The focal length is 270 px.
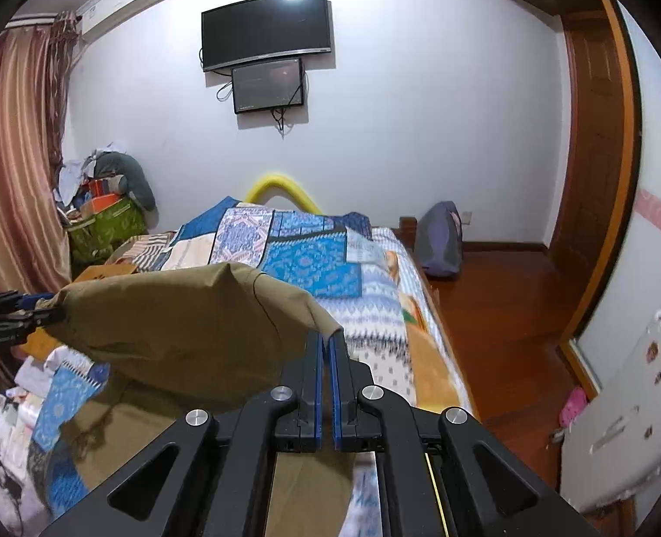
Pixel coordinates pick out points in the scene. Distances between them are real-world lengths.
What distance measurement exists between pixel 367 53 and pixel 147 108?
55.64 inches

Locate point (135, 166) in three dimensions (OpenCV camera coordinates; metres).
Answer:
(-1.280, -0.690, 1.337)

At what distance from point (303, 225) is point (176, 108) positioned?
52.18 inches

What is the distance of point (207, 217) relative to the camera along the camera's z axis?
0.861 meters

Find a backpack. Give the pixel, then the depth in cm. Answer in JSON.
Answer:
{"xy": [442, 243], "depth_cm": 144.9}

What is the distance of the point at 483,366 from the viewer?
974mm

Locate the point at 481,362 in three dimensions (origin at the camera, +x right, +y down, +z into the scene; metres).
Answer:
(0.663, 0.406, 0.990)

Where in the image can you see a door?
(590, 160)

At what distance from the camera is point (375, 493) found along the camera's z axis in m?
0.220

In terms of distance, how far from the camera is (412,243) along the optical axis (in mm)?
1057

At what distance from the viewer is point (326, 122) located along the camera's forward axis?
137.0 centimetres

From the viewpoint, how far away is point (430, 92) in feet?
4.086

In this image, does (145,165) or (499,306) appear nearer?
(499,306)

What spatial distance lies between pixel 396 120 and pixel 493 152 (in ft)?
2.280

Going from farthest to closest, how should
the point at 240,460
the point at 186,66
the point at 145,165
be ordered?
the point at 145,165
the point at 186,66
the point at 240,460

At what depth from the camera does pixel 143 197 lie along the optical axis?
57.19 inches

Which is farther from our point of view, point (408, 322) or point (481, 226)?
point (481, 226)

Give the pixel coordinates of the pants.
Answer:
(176, 322)

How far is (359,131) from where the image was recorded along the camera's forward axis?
4.583 feet

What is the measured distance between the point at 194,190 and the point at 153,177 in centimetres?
34.9
